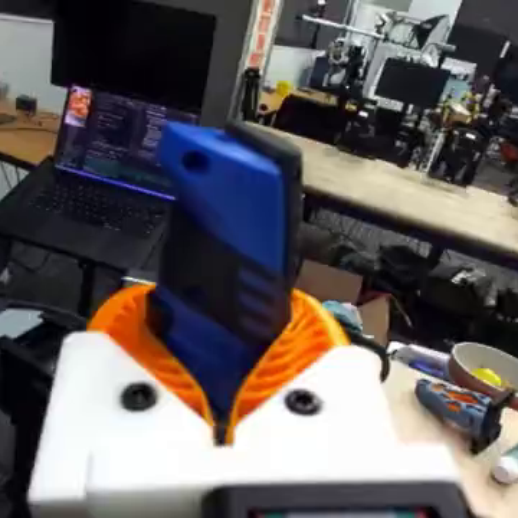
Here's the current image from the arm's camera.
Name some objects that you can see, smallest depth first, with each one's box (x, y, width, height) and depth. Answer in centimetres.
1. yellow ball: [472, 367, 32, 21]; 91.2 cm
2. cardboard box: [295, 260, 95, 85]; 118.0 cm
3. black monitor: [52, 0, 164, 112]; 181.1 cm
4. black monitor: [376, 59, 74, 49]; 442.9 cm
5. black monitor: [308, 56, 27, 38]; 505.7 cm
6. black monitor: [447, 24, 61, 54]; 551.5 cm

